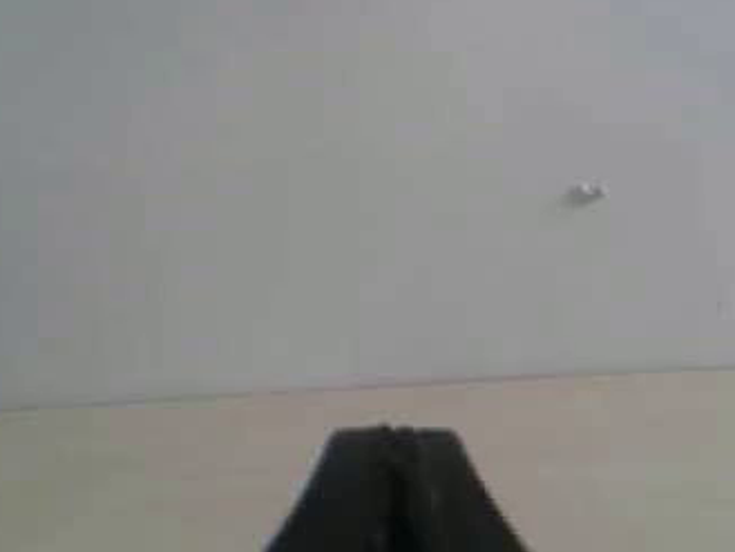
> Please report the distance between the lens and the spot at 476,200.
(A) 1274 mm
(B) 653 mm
(B)
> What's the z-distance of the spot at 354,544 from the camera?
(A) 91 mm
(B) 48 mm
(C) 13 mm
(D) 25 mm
(A)
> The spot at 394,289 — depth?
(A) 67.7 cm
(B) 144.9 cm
(A)
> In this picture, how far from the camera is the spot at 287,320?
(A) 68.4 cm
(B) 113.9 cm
(A)
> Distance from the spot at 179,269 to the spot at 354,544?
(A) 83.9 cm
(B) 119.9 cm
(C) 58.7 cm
(C)
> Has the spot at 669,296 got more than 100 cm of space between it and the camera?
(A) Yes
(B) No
(B)
